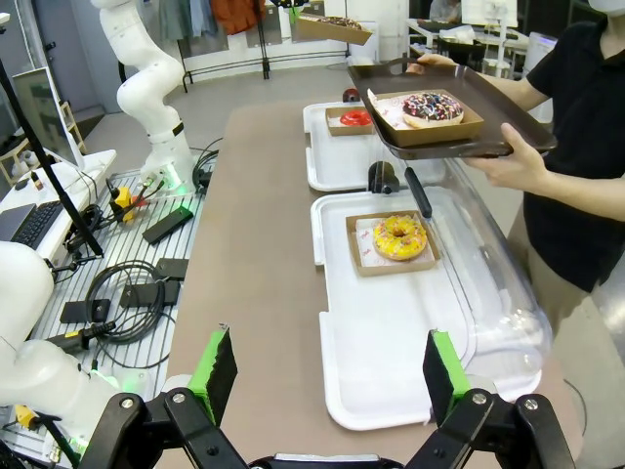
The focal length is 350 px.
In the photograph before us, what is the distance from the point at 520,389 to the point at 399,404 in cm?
17.1

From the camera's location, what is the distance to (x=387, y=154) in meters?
0.843

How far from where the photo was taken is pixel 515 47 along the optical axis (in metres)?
2.628

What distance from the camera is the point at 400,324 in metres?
0.510

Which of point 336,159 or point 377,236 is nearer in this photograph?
point 377,236

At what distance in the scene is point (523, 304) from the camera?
482 millimetres

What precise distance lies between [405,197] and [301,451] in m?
0.505

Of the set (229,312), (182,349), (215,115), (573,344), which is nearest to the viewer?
(182,349)

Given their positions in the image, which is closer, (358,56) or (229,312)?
(229,312)

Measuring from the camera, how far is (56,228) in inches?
35.87

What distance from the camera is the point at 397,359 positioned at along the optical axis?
46.9 centimetres

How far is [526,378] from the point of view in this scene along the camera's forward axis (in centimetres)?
39.8

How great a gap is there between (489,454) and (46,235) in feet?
3.990

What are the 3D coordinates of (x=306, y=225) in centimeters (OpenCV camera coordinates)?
(-1.4, -3.5, 69.4)

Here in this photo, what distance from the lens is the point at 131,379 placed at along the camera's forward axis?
0.619 meters

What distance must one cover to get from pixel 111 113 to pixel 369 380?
4596mm

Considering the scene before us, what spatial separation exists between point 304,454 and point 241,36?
13.664 ft

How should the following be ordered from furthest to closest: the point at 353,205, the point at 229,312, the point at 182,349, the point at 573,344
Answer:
the point at 573,344, the point at 353,205, the point at 229,312, the point at 182,349

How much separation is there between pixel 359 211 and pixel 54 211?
99.2 cm

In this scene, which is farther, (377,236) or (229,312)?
(377,236)

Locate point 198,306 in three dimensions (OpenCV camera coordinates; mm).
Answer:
(-195, 108, 576)

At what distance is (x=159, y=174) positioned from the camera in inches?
40.56

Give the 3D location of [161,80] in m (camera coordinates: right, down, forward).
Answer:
(-0.416, -0.446, 0.843)
